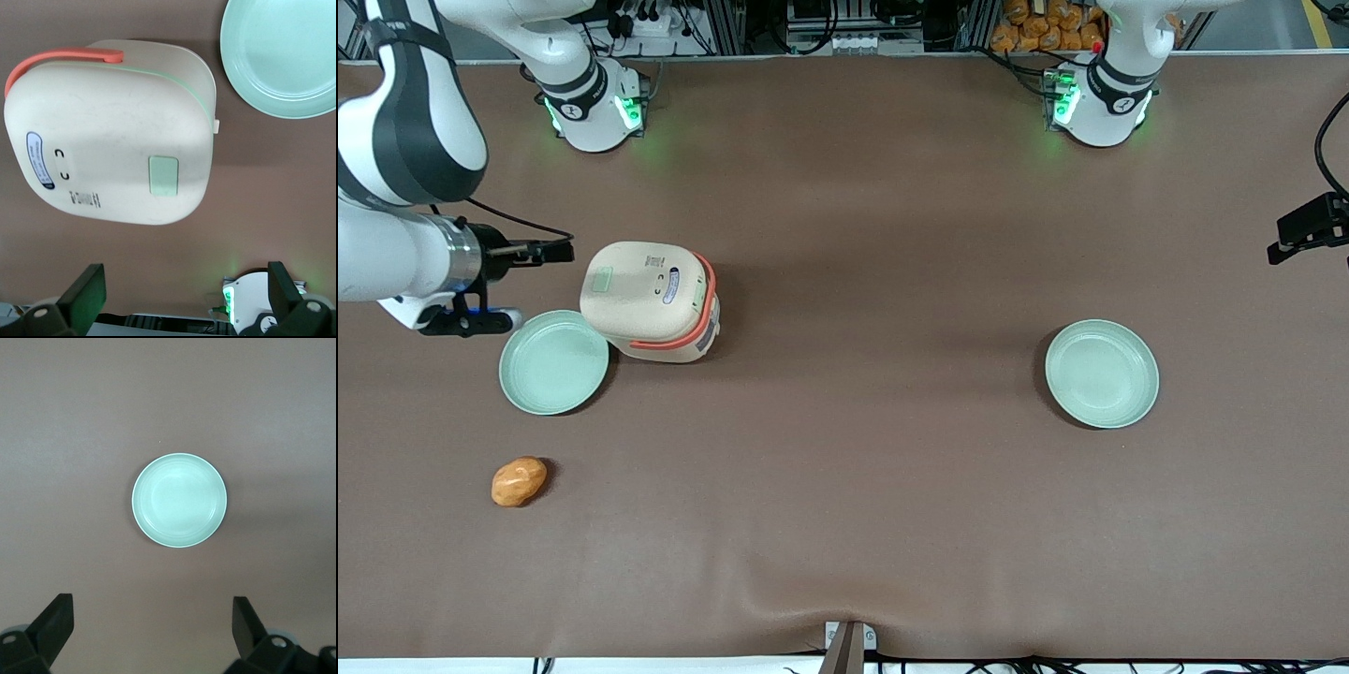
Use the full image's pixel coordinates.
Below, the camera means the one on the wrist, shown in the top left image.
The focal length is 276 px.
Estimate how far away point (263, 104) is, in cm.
37.6
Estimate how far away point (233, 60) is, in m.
0.35
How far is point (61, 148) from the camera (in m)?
0.24
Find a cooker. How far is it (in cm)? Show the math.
Pixel: (111, 136)
Edges: (5, 123), (213, 137)
Size in the image = √((213 - 5)² + (137 - 123)²) = 208 px
Physical size ≈ 18.1 cm
Depth = focal length × physical size / size in the image = 276 × 18.1 / 208 = 24.0 cm
